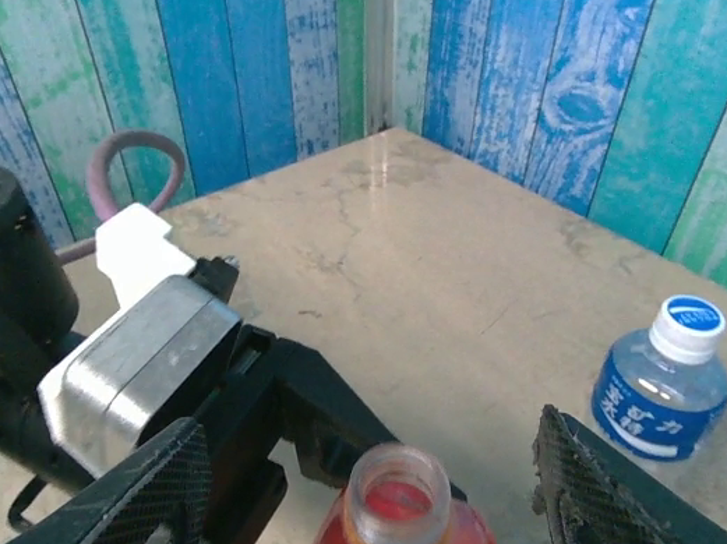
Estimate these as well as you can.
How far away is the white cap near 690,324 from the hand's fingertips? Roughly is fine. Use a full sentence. The white cap near 690,324 sits 24 cm from the gripper's fingertips.
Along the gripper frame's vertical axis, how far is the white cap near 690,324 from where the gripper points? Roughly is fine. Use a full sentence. The gripper's vertical error to the white cap near 690,324, expressed in its own frame, is 8 cm down.
